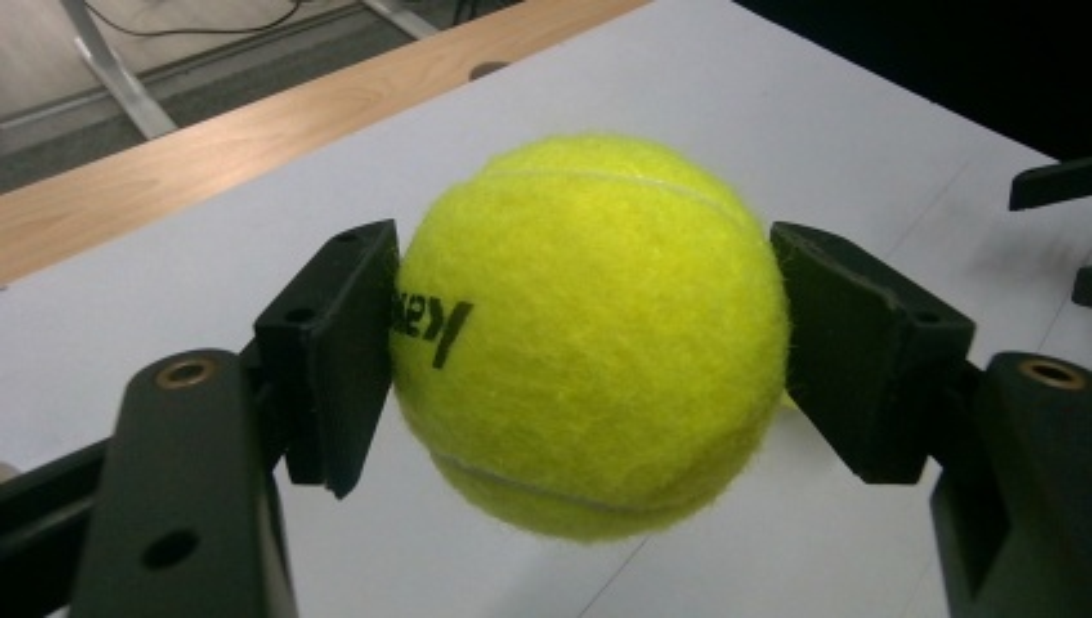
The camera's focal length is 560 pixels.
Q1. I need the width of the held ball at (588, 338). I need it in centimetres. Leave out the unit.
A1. 6.4

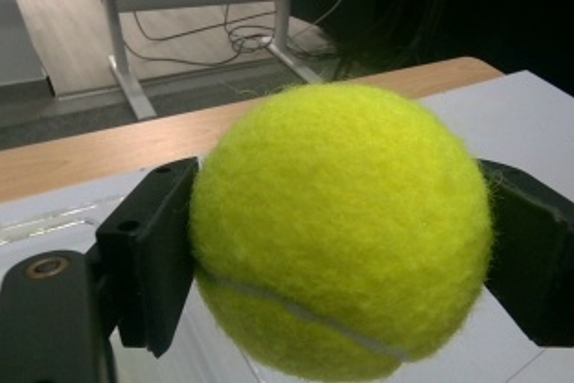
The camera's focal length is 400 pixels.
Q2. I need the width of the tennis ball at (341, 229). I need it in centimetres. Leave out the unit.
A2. 6.9

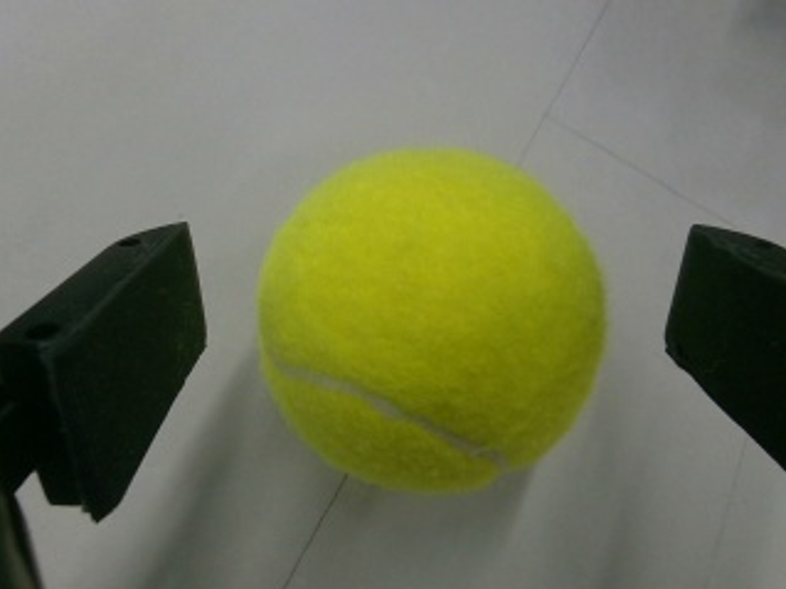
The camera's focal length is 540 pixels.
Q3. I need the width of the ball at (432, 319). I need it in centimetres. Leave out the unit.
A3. 6.0

